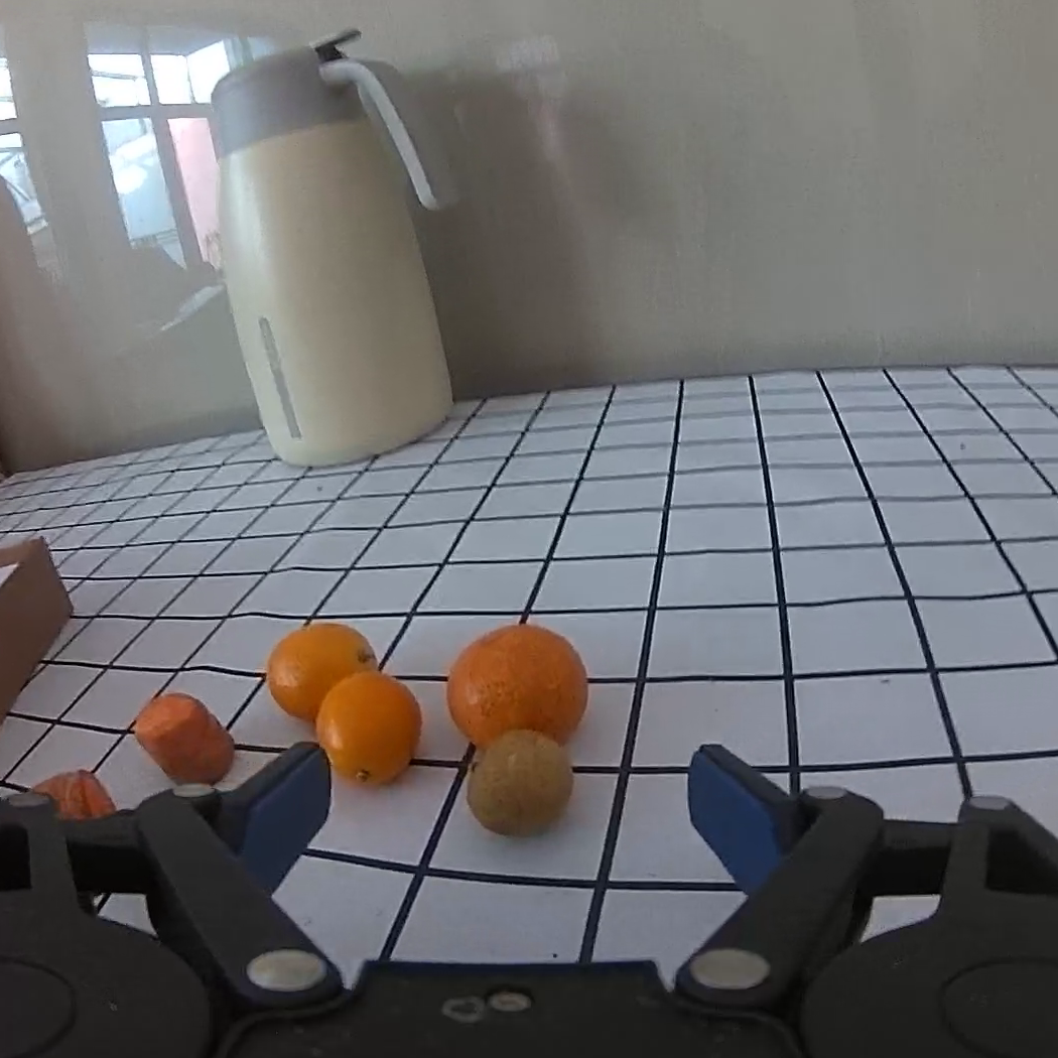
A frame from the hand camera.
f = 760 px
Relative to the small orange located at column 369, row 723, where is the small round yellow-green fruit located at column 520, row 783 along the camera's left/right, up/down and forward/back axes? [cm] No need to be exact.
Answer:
Right by 4 centimeters, down by 1 centimeter and back by 3 centimeters
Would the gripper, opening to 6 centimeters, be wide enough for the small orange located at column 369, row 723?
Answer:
Yes
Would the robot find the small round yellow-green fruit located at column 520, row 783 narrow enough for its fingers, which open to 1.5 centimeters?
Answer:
No
